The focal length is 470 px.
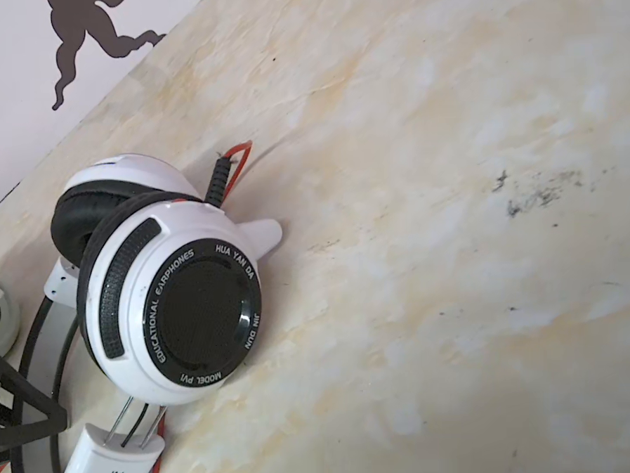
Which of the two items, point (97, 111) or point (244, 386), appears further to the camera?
point (97, 111)

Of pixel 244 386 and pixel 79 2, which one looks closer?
pixel 244 386

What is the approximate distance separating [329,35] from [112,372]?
0.268m

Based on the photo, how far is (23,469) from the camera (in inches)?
10.74

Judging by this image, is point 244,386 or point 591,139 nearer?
point 591,139

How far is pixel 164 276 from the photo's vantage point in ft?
0.644

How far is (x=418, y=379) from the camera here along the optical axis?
0.694 ft

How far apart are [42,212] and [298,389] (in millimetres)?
457

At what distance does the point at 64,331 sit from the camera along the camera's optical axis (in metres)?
0.345

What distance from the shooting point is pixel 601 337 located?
0.191 metres

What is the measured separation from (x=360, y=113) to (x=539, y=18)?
0.288ft

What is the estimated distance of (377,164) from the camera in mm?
280

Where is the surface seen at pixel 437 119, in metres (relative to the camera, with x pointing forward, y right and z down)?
(0.274, 0.056, -0.054)

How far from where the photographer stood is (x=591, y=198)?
21.7 cm

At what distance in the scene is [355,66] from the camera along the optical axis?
0.330 meters

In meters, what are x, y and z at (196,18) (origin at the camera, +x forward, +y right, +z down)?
(0.517, -0.132, -0.222)

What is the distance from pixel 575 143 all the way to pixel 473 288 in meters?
0.067

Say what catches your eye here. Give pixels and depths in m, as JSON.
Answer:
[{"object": "white-and-black headphones", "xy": [175, 306], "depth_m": 0.203}]
